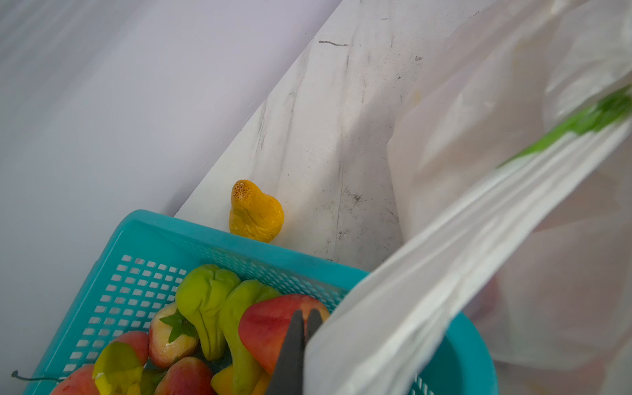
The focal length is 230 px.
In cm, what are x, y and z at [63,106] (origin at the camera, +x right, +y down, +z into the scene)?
(-30.2, -10.2, 26.3)

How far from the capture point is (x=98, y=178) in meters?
0.316

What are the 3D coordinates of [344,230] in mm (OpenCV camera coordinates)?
(32, 35, 271)

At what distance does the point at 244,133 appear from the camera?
411 mm

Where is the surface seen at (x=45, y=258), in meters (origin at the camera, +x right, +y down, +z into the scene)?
(-0.377, 0.080, 0.310)

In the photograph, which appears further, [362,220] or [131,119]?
[131,119]

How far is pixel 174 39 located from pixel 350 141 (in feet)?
0.912

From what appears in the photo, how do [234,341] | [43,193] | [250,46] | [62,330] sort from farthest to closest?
[250,46] → [43,193] → [62,330] → [234,341]

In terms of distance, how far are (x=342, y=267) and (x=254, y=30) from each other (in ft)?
1.332

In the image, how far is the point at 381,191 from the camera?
0.893 ft

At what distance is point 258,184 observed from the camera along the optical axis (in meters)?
0.349

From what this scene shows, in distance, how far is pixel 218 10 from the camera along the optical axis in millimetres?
335

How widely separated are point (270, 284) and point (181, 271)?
15.5cm

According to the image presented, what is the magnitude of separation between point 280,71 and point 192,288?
0.390 metres

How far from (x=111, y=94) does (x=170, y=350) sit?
301 mm

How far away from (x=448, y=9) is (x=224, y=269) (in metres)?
0.460

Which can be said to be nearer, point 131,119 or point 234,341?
point 234,341

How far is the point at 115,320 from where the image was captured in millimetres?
258

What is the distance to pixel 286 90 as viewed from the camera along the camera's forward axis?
1.362 feet

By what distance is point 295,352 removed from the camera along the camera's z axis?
7.2cm

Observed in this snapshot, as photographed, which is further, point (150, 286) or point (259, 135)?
point (259, 135)

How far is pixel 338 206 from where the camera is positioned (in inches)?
11.21

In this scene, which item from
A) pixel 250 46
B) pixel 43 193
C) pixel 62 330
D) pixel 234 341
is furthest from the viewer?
pixel 250 46
